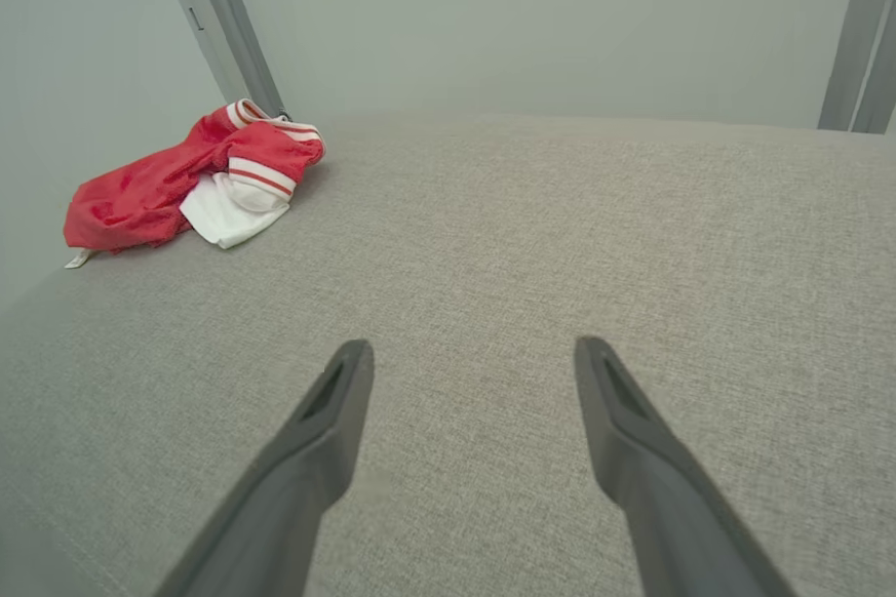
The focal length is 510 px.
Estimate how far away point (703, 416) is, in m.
0.203
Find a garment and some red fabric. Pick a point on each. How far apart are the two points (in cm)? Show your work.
Garment: pixel (247, 149), depth ~ 38.8 cm
Red fabric: pixel (124, 213), depth ~ 43.1 cm
Gap across the image ~ 13.1 cm
Depth gap = 43.1 - 38.8 = 4.3 cm
Total distance = sqrt(gap across the image**2 + depth gap**2) = sqrt(13.1**2 + 4.3**2) = 13.8 cm
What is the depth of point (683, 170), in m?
0.343
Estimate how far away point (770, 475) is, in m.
0.183
